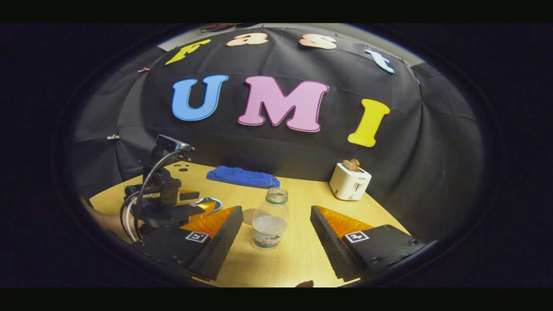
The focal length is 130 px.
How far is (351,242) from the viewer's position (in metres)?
0.06

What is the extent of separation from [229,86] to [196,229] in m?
0.61

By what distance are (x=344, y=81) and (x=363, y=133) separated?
0.32 metres

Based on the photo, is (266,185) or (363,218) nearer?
(363,218)

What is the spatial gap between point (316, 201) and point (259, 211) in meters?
0.37

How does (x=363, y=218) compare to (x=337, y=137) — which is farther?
(x=337, y=137)

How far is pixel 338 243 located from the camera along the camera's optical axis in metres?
0.07

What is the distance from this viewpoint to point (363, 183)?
1.552ft

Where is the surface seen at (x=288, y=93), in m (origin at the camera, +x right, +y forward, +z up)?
(0.048, 0.464, 0.344)

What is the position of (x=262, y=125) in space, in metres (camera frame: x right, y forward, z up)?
(-0.061, 0.548, 0.201)

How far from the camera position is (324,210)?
0.426 feet

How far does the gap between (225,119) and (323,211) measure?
57.7 centimetres

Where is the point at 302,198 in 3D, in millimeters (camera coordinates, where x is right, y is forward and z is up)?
(107, 521, -155)

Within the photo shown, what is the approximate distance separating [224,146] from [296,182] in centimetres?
41.4

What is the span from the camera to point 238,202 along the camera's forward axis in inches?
17.37

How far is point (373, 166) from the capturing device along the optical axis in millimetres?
618

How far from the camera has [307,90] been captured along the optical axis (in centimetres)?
45.0

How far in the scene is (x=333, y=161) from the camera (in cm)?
62.9

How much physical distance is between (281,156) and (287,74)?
443mm

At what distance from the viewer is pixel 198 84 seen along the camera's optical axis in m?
0.41
